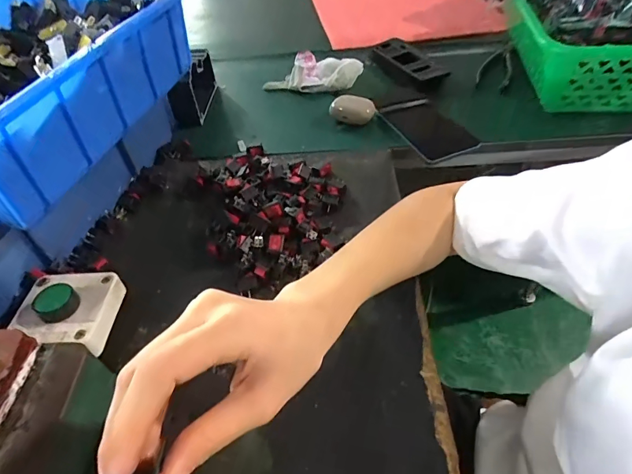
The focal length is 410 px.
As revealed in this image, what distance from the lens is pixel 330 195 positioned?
0.438 metres

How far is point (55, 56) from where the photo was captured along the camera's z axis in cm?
33.9

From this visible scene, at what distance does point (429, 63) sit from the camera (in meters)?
0.624

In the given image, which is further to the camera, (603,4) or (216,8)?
(216,8)

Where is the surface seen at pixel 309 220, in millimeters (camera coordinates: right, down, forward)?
(-6, -17, 415)

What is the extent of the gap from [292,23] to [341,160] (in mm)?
449

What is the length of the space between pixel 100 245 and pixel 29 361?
0.176 m

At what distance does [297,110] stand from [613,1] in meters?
0.402

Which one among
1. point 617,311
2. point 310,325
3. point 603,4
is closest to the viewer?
point 310,325

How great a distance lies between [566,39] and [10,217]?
64.1 centimetres

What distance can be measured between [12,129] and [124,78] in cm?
12.5

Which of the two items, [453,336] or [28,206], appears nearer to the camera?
[28,206]

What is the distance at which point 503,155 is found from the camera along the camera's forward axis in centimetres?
54.2

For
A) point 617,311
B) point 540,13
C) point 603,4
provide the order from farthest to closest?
point 540,13 > point 603,4 > point 617,311

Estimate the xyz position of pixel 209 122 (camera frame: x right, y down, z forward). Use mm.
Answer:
(-148, -160, 573)

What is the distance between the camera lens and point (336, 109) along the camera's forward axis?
0.546 m

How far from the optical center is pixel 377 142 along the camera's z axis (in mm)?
511

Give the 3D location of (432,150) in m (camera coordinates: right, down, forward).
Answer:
(0.169, -0.126, 0.593)

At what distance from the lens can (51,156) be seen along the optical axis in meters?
0.313

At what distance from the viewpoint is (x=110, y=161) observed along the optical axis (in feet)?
1.477

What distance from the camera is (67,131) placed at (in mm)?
325

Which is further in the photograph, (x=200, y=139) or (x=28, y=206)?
(x=200, y=139)

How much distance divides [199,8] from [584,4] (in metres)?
1.040
